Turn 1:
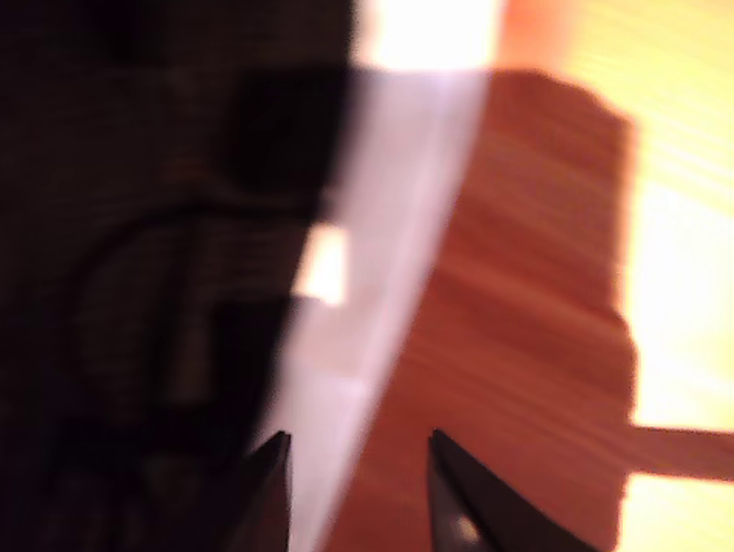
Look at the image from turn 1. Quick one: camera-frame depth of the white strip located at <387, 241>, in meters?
Roughly 0.180 m.
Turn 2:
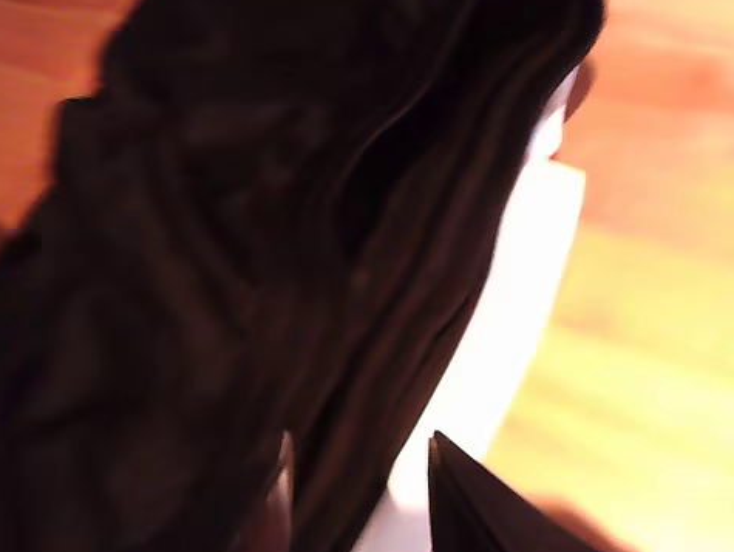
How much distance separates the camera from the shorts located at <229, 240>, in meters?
About 0.329 m.
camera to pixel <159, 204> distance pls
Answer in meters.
I'd say 0.354 m.
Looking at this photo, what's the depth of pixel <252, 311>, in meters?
Its depth is about 0.307 m.
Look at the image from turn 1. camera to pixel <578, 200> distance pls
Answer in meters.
I'd say 0.181 m.
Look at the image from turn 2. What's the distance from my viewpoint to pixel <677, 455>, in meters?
Roughly 0.251 m.
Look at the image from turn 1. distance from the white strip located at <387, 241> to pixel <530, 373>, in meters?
Roughly 0.051 m.
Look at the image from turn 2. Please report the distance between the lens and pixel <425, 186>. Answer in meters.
Somewhere near 0.303 m.
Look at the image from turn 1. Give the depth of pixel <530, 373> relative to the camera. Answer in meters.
Approximately 0.184 m.
